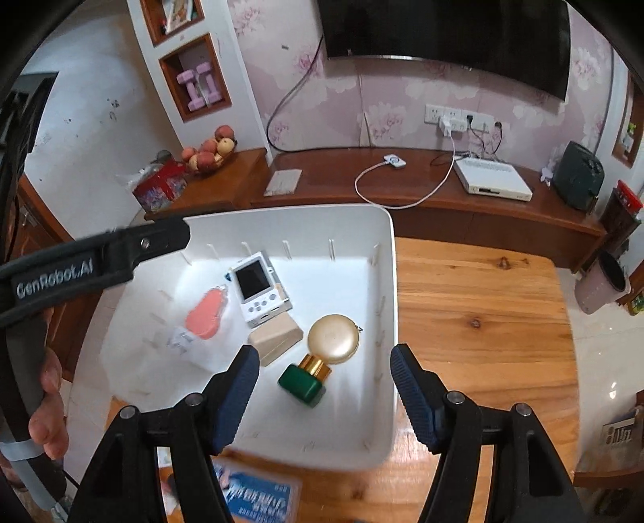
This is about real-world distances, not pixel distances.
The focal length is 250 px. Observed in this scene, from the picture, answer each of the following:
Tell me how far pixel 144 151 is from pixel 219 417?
2.440 m

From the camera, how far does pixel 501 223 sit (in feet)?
2.498

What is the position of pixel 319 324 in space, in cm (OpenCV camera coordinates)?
(-0.7, 4.1, 25.1)

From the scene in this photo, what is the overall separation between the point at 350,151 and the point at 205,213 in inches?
26.59

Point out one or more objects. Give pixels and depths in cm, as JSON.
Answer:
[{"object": "wood table", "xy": [483, 322], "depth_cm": 24.2}]

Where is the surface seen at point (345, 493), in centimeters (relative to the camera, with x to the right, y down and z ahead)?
(1.8, 19.4, 17.0)

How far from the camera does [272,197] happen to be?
0.874 metres

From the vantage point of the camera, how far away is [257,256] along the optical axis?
0.303 m

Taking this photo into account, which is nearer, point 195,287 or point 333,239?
point 333,239

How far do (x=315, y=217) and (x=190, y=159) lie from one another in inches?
34.76

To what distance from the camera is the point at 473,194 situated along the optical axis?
2.467ft

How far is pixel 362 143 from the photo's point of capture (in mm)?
986

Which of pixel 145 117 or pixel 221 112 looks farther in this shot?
pixel 145 117

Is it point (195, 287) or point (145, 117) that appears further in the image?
point (145, 117)

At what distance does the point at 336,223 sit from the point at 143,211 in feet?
7.125

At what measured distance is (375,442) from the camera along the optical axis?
7.32 inches

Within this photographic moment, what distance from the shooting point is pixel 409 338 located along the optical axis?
247 millimetres

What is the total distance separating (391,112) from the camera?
32.64 inches
